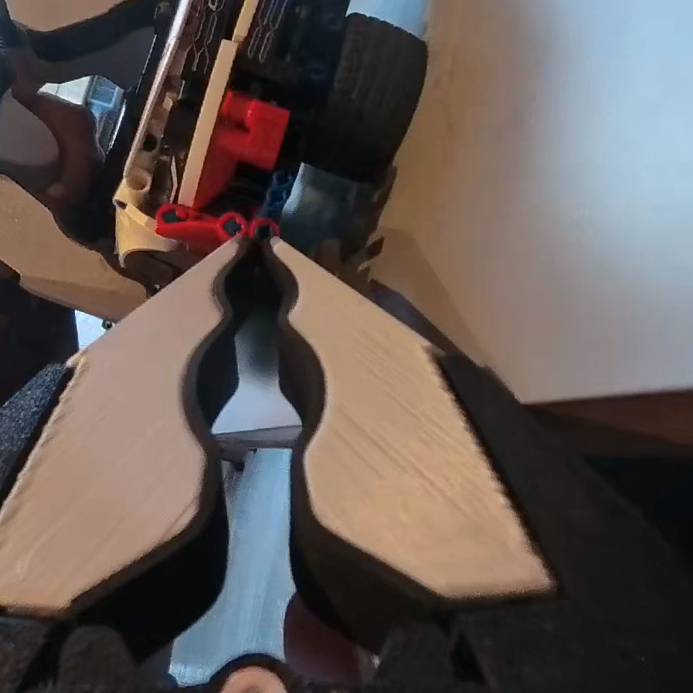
(1) How much more remote from the camera is the red pin @ (201, 225) than pixel (200, 496)? Use a full sentence.
Solution: The additional distance from the camera to the red pin @ (201, 225), beyond pixel (200, 496), is 3.0 inches.
(2) Work out how far pixel (327, 482) is from the camera's viewpoint. Use a full sentence.
Solution: The picture puts pixel (327, 482) at a depth of 3.1 inches.
(3) I need to know which of pixel (628, 552) and pixel (467, 341) is farther from the camera. Use a full sentence.
Solution: Checking pixel (628, 552) against pixel (467, 341), the farther from the camera turns out to be pixel (467, 341).
